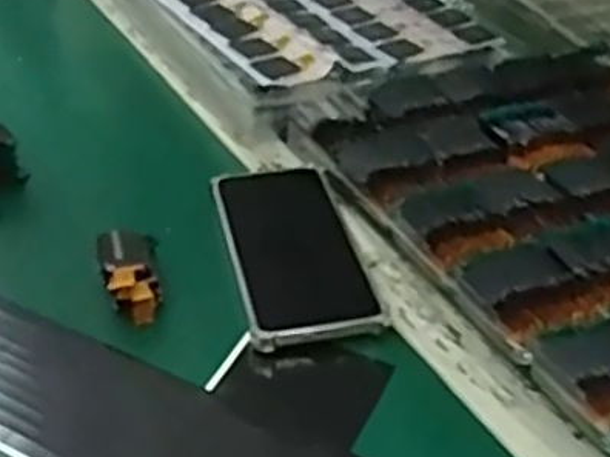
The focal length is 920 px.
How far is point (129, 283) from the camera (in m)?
0.52
